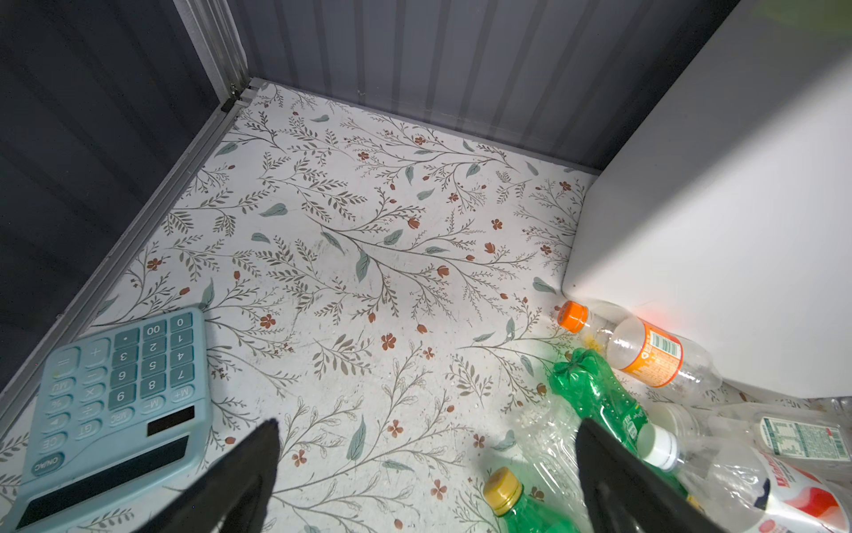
Question: What's the barcoded bottle at (661, 358)'s width in cm?
Answer: 5.4 cm

Question: Which is further into the scene, the yellow-capped green bottle at (510, 496) or the barcoded bottle at (661, 358)?
Answer: The barcoded bottle

Question: Checking: how far is the calculator at (120, 430) from my camera right now in cm?
Answer: 23.6 cm

